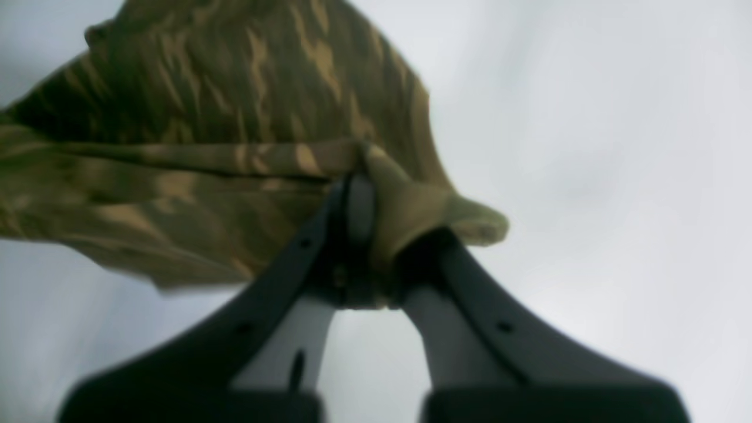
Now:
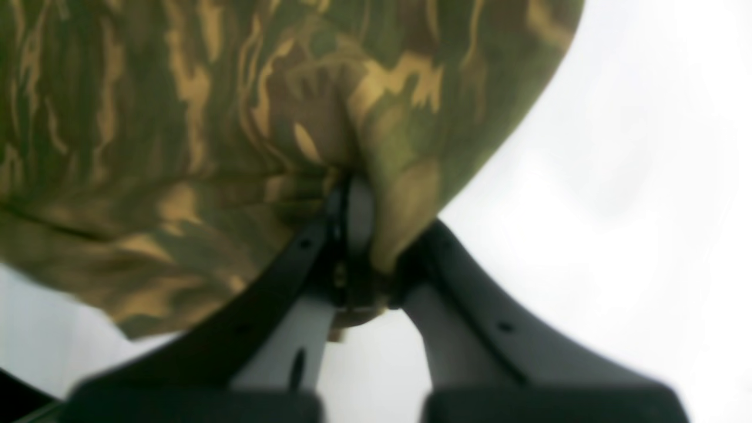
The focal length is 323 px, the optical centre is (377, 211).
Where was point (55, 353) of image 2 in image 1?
out of view
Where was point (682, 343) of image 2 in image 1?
out of view
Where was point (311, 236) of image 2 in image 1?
on the gripper
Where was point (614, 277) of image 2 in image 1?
out of view
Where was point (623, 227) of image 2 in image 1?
out of view
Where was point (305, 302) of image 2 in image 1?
on the gripper
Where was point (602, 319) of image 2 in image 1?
out of view
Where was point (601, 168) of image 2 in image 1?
out of view
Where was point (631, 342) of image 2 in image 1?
out of view
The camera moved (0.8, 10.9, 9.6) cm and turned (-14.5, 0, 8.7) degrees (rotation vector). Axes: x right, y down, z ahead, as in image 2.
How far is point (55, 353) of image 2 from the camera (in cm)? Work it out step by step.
Same point in image 1: out of view, so can't triangulate
Estimated depth ≈ 22.7 cm
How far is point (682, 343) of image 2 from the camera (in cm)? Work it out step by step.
Same point in image 1: out of view, so can't triangulate
Estimated depth ≈ 17.0 cm
